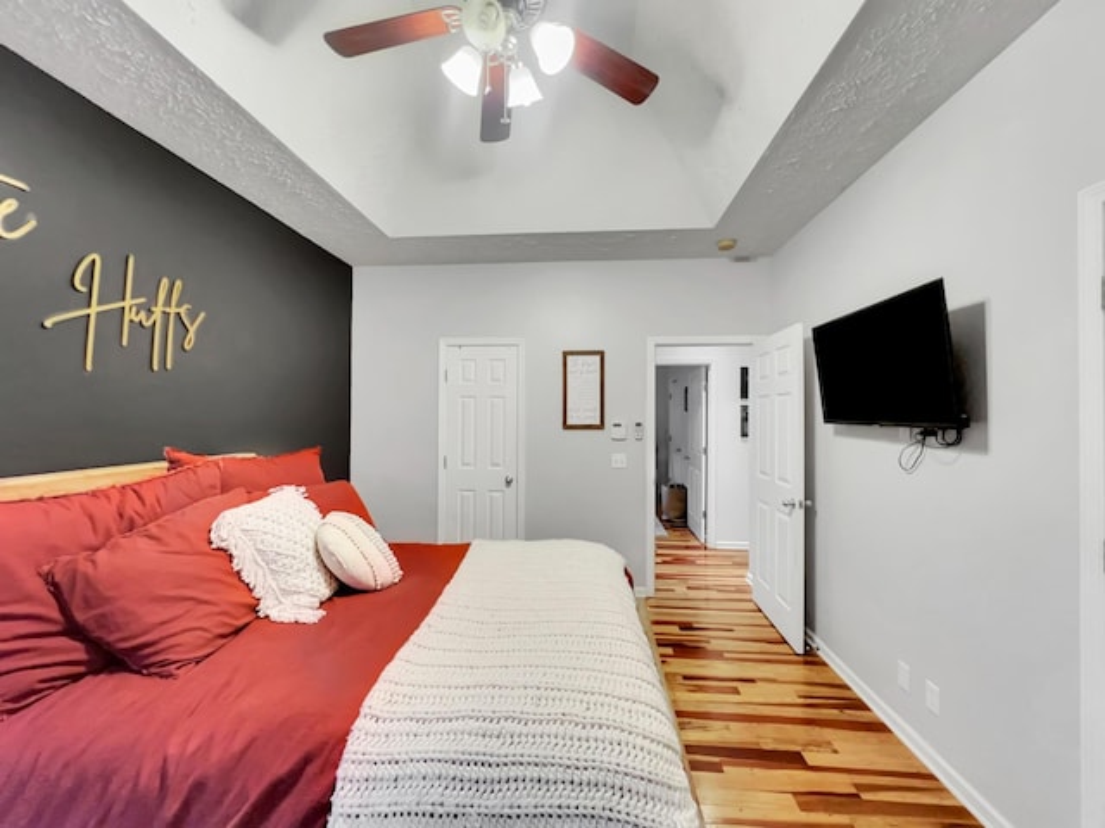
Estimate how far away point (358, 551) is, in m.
1.684
